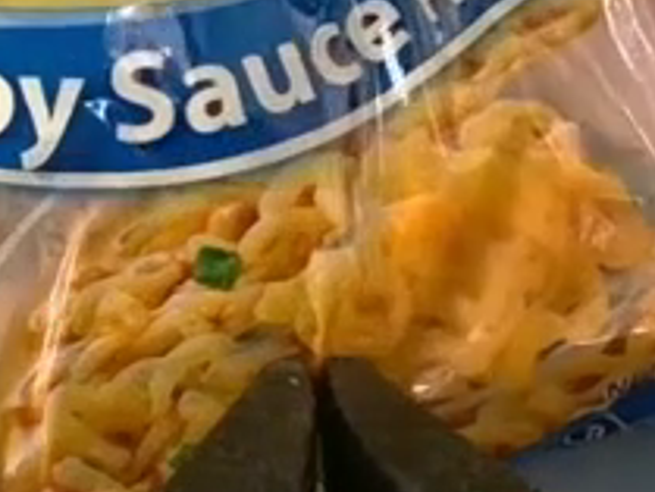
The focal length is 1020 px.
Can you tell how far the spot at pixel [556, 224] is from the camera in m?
0.110 m

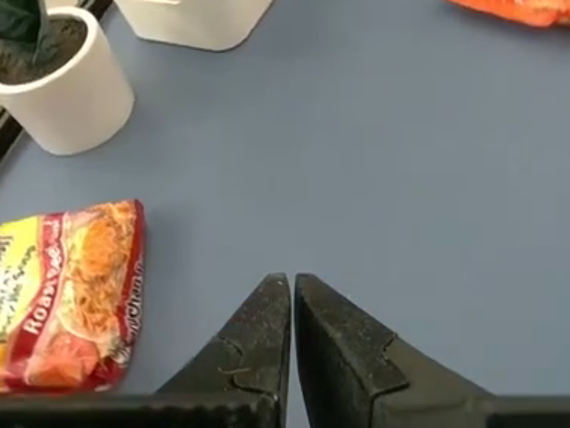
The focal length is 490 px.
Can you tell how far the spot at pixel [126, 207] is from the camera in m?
0.315 m

